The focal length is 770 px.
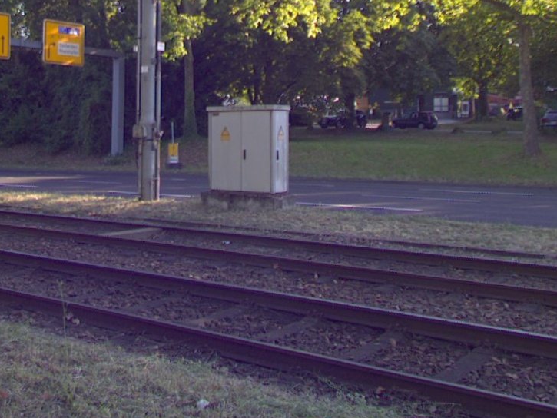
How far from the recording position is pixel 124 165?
3879cm

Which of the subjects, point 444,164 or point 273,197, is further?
point 444,164

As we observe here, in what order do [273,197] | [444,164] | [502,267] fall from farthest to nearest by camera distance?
[444,164]
[273,197]
[502,267]

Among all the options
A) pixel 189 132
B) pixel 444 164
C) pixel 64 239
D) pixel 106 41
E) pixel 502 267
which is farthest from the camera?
pixel 106 41

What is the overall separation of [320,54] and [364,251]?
39.7 metres

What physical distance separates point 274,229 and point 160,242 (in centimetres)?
177

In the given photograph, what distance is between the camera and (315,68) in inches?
1761

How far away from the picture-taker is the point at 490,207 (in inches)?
718

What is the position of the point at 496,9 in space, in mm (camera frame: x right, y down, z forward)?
(9046, -8224, 33866)

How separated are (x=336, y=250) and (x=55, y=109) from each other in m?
39.0

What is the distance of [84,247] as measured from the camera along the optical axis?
10.6 metres

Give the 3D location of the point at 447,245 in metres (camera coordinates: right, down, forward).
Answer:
(2.13, 0.43, 10.60)

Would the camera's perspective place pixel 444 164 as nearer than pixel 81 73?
Yes

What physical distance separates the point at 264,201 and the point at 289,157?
0.94 m

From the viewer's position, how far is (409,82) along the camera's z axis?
5596 centimetres

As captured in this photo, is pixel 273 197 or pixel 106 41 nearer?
pixel 273 197

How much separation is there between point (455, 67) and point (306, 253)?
66.7 m

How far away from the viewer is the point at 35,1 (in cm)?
4356

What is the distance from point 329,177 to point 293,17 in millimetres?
13132

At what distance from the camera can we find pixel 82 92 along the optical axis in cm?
4401

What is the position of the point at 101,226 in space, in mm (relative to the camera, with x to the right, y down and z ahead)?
(-2963, 302, 12720)

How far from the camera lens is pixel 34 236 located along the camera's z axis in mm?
11381

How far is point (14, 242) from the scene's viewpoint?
36.0ft
